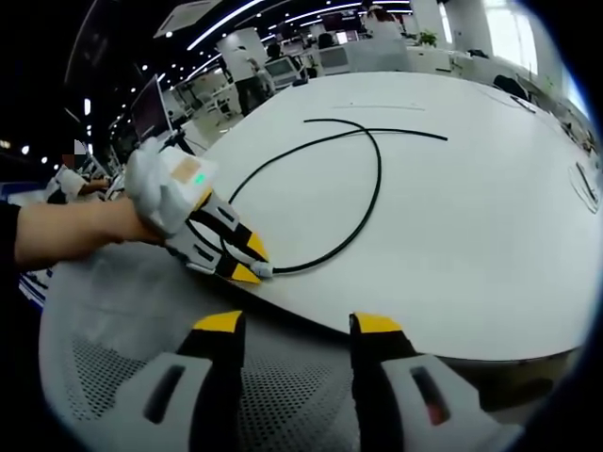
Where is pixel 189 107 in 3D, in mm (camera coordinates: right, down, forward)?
(-3092, -3352, 4139)

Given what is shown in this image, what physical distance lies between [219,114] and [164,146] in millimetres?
4676

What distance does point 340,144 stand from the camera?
0.39 metres

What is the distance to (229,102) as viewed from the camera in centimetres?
379.5

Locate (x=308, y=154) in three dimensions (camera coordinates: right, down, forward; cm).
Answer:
(1.5, -15.6, 40.2)

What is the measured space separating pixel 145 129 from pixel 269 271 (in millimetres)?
825

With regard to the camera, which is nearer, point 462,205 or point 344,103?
point 462,205

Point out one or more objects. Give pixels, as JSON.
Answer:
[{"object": "cable", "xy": [373, 199]}]

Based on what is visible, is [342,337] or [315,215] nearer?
[342,337]

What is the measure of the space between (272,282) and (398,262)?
156 mm

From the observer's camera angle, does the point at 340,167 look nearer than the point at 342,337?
No

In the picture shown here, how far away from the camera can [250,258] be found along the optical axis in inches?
11.10

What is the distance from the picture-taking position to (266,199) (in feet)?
1.17

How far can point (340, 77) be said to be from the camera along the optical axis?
0.82 meters

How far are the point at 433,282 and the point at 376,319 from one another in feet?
0.45

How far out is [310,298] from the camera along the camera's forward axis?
0.22m

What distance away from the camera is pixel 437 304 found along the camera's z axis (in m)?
0.16

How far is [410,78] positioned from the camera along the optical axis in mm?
604
